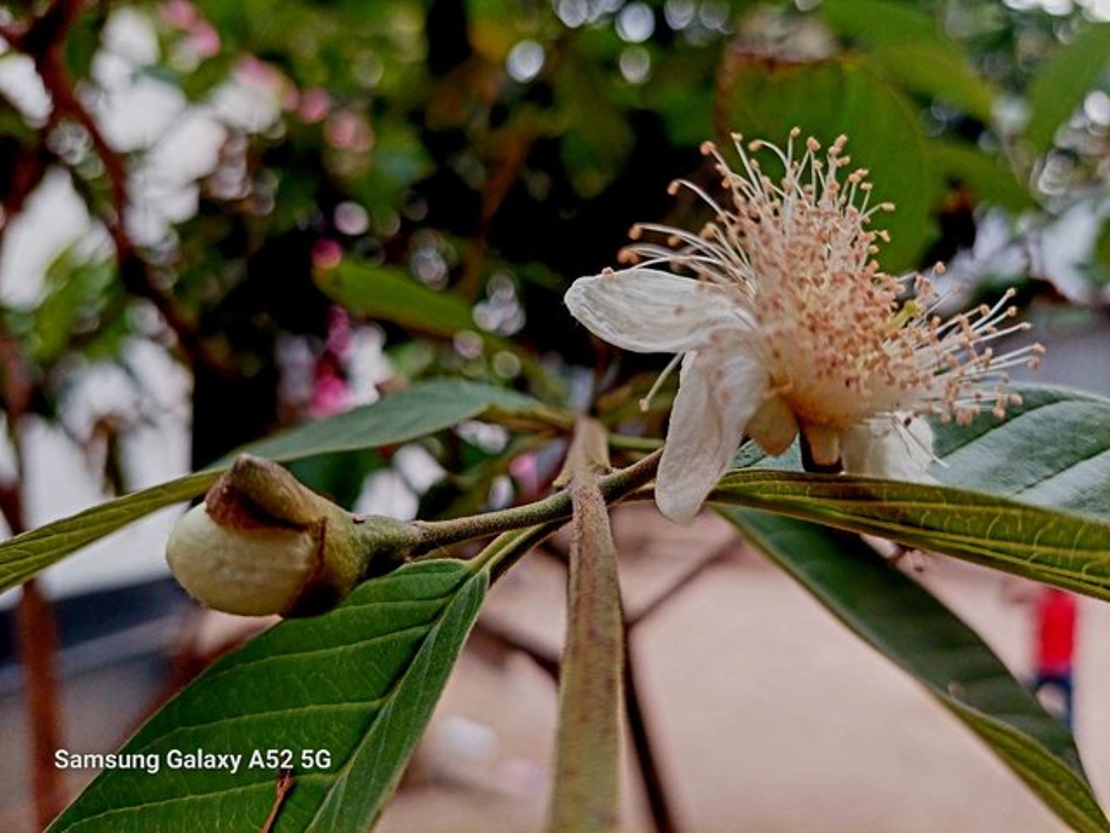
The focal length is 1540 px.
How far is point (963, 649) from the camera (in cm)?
12.7
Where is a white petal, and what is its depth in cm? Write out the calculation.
Location: (654, 311)
Endpoints: (564, 299), (751, 323)
Apparent size = √((751 − 564)² + (323 − 299)²) = 189 px
Real size ≈ 1.4 cm
Depth = focal length × real size / apparent size = 1540 × 1.4 / 189 = 11.4 cm
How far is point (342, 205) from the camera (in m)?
0.253
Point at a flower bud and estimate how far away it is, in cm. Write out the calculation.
Location: (276, 545)
Endpoints: (169, 542), (406, 549)
Apparent size = √((406 − 169)² + (549 − 542)²) = 237 px
Real size ≈ 1.6 cm
Depth = focal length × real size / apparent size = 1540 × 1.6 / 237 = 10.4 cm
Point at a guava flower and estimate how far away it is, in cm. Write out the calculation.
Location: (795, 328)
Endpoints: (580, 280), (1017, 401)
Apparent size = √((1017 − 580)² + (401 − 280)²) = 453 px
Real size ≈ 3.5 cm
Depth = focal length × real size / apparent size = 1540 × 3.5 / 453 = 11.9 cm
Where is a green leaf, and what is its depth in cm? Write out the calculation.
Location: (420, 311)
Endpoints: (321, 271), (564, 389)
Apparent size = √((564 − 321)² + (389 − 271)²) = 270 px
Real size ≈ 3.2 cm
Depth = focal length × real size / apparent size = 1540 × 3.2 / 270 = 18.3 cm
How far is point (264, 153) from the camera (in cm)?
26.1
